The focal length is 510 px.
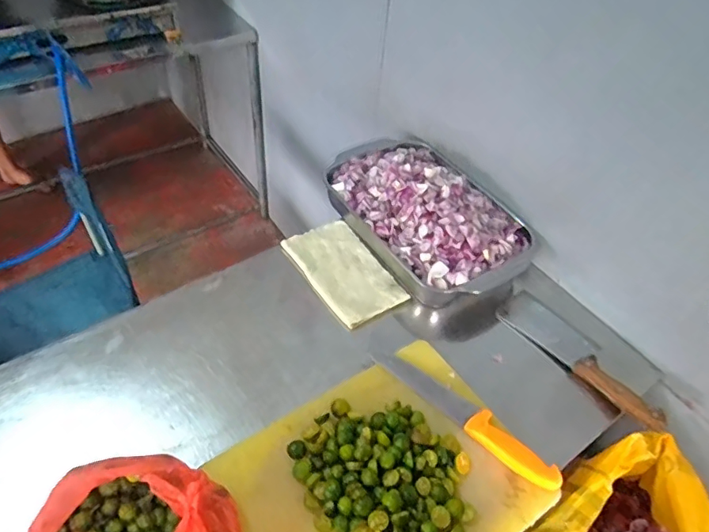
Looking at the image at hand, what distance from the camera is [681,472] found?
79.7 centimetres

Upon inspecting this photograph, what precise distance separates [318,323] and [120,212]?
1.45 metres

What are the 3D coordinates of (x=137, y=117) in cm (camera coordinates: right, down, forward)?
(-109.9, -75.1, 259.6)

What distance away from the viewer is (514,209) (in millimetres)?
1005

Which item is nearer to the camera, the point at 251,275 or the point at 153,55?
the point at 251,275

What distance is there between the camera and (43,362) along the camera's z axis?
2.618 feet

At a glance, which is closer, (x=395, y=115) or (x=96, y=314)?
(x=395, y=115)

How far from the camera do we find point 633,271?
883 mm

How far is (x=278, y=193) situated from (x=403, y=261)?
115.1 cm

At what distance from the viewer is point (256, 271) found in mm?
946

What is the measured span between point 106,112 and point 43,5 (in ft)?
3.98

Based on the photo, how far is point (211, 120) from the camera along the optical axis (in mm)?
2255

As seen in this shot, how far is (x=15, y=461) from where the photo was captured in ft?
2.31

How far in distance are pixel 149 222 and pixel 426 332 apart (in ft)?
4.85

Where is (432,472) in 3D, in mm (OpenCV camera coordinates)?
(105, 278, 692)

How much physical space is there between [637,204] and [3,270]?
1.89 metres

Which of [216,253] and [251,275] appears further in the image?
[216,253]

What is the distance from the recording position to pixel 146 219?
6.719ft

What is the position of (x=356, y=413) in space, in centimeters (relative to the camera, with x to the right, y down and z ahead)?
(0.3, 21.6, 75.0)

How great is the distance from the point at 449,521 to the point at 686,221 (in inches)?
22.27

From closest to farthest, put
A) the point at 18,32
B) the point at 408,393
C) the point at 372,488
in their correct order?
the point at 372,488
the point at 408,393
the point at 18,32

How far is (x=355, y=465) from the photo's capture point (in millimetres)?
687

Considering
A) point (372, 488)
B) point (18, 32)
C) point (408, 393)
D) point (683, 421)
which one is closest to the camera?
point (372, 488)
